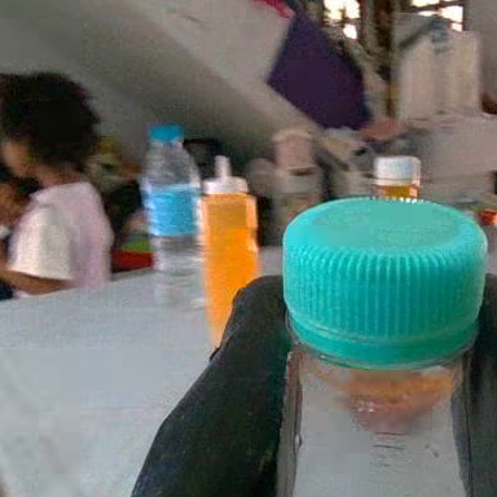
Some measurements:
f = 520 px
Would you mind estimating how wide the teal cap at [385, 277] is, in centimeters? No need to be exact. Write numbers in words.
Three centimetres.
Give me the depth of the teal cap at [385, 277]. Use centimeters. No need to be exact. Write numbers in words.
Six centimetres.
